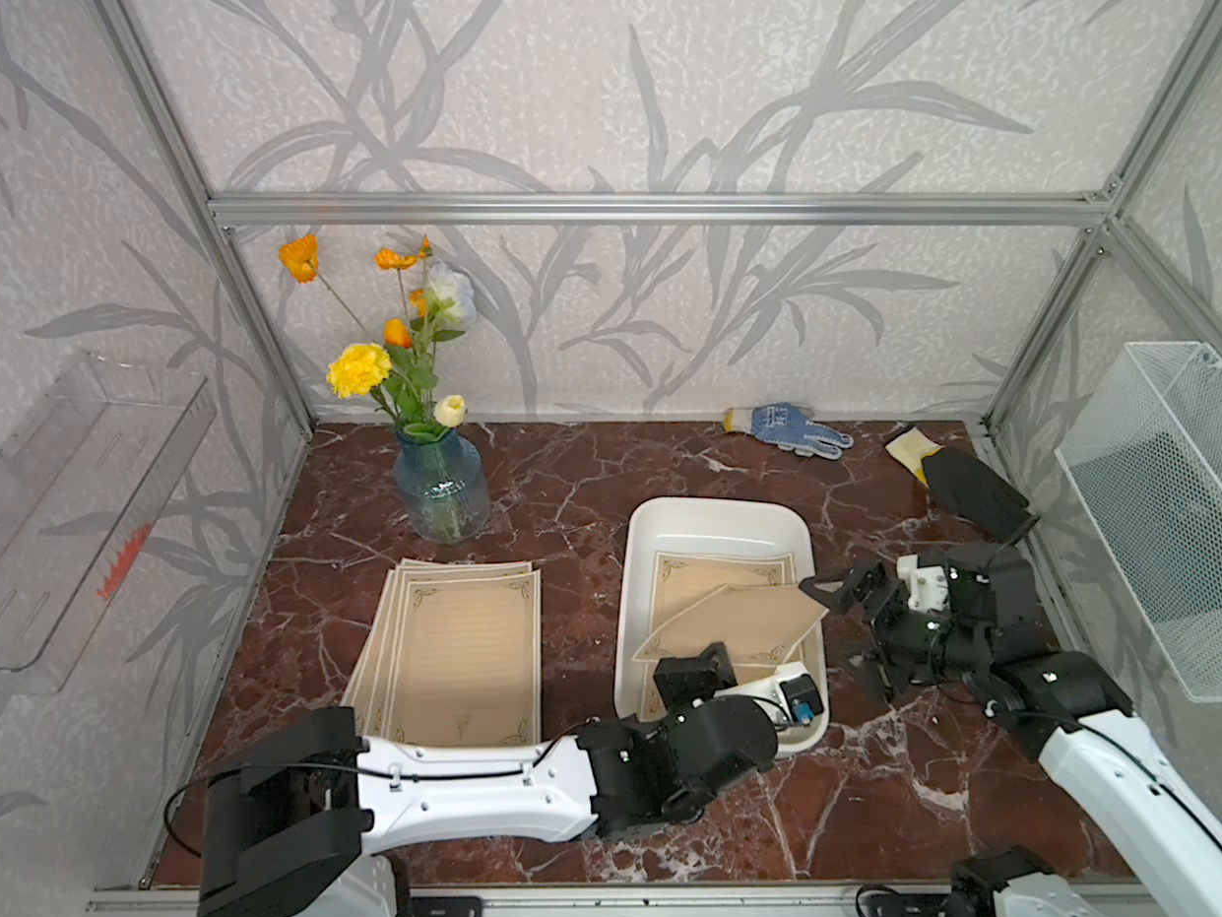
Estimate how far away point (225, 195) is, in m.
0.954
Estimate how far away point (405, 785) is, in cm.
45.7
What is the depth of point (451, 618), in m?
0.994
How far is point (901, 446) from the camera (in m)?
1.188
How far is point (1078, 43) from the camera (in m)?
0.833
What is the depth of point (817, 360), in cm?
119.4
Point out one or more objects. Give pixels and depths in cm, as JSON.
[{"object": "glass vase with flowers", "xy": [444, 490], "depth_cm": 99.7}, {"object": "blue dotted work glove", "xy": [776, 424], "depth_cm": 120.3}]
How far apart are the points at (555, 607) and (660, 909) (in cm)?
38.7
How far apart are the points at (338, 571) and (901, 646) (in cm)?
76.3
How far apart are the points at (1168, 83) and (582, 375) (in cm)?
84.2
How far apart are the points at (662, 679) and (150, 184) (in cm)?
83.7
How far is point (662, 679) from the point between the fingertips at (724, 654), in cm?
11.3
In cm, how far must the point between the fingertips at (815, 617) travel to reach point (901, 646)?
11.6
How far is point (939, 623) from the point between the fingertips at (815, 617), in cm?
14.5
